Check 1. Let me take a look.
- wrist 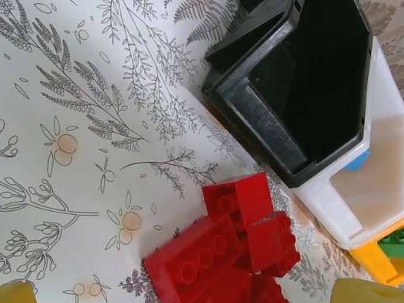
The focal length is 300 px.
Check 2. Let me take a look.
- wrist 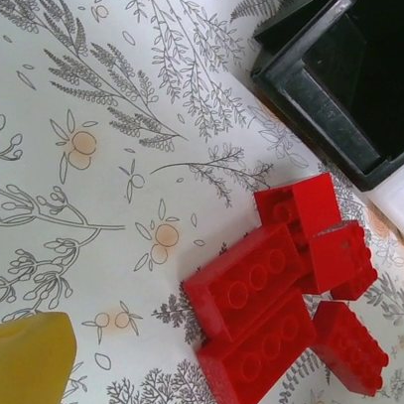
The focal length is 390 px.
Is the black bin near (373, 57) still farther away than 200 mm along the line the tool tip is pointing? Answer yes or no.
yes
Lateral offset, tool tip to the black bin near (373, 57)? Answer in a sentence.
The left-right offset of the black bin near (373, 57) with respect to the end effector is 103 mm to the right.
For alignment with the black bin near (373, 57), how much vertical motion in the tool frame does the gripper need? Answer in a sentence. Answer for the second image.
To line the gripper up with the black bin near (373, 57) in its own frame, it must move 24 mm up.
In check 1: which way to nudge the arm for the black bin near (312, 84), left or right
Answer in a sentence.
Aligning the TCP with the black bin near (312, 84) requires a shift to the right.
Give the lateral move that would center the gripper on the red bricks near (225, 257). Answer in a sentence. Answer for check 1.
The lateral move that lines the hand up with the red bricks near (225, 257) is 29 mm to the right.
